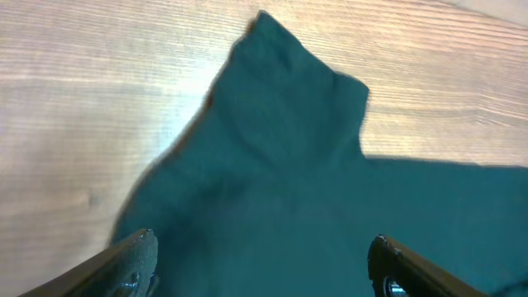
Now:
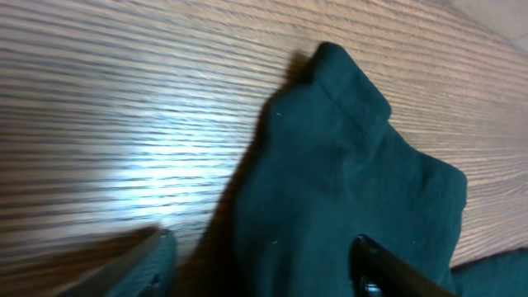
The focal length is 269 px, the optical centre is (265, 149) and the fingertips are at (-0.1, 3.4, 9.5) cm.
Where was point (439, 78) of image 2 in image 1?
[367, 32]
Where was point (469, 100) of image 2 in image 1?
[401, 47]
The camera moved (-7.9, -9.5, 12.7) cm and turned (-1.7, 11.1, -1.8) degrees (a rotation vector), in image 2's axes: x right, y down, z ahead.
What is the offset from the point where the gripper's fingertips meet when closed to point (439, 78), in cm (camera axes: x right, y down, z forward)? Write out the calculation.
In image 1: (367, 32)
Lens distortion: small
Corrected for the turn = (367, 32) rotated by (1.7, -11.1, 1.8) degrees = (315, 31)
Parallax in x = 315 - 439 = -124 px
Pixels from centre = 315 - 265 = 50 px
Depth = (focal length * move right - pixels from centre * move ahead) / parallax = (269 * (-7.9) - 50 * 12.7) / (-124) = (-2125.1 - 635) / (-124) = -2760.1 / (-124) = 22.3 cm
Right of the camera ~ 14.6 cm
Down from the camera ~ -5.9 cm
Offset = (right, down, depth) - fingertips = (14.6, -5.9, 22.3) - (-0.1, 3.4, 9.5) = (14.7, -9.3, 12.8) cm
Between the fingers? no
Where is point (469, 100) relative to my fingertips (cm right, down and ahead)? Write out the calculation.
In image 1: (401, 47)
Lens distortion: small
Corrected for the turn = (401, 47) rotated by (1.7, -11.1, 1.8) degrees = (345, 49)
Parallax in x = 345 - 469 = -124 px
Pixels from centre = 345 - 265 = 80 px
Depth = (focal length * move right - pixels from centre * move ahead) / parallax = (269 * (-7.9) - 80 * 12.7) / (-124) = (-2125.1 - 1016) / (-124) = -3141.1 / (-124) = 25.3 cm
Right of the camera ~ 19.5 cm
Down from the camera ~ -4.7 cm
Offset = (right, down, depth) - fingertips = (19.5, -4.7, 25.3) - (-0.1, 3.4, 9.5) = (19.6, -8.1, 15.8) cm
Between the fingers? no
